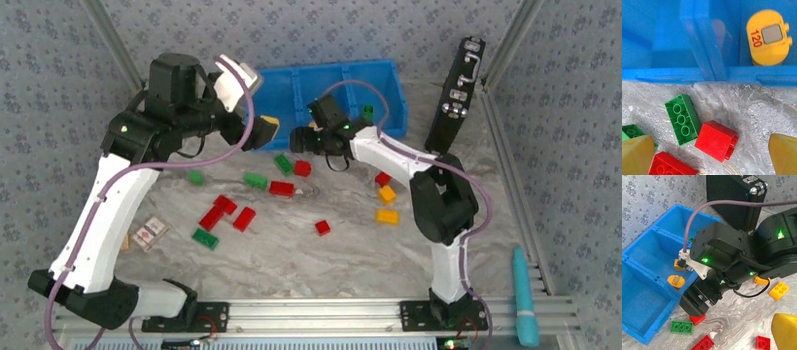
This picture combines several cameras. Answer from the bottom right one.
- Would the gripper still be short of the green lego at (682, 327) after advancing 100mm in the direction it points?
- yep
- What is the two-direction offset between the gripper axis and the green lego at (682, 327)?
- left: 29mm, down: 291mm
